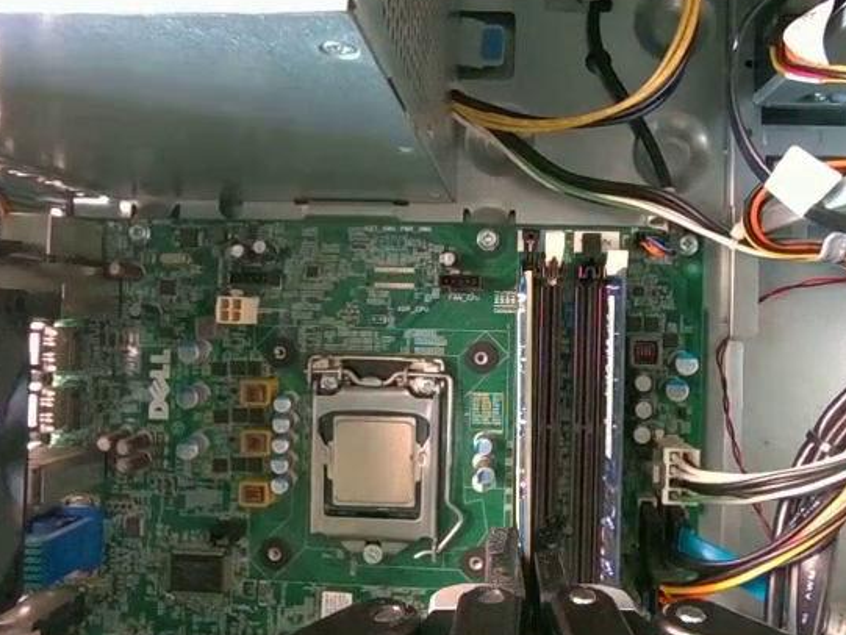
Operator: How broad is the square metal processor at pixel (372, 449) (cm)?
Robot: 3.0 centimetres.
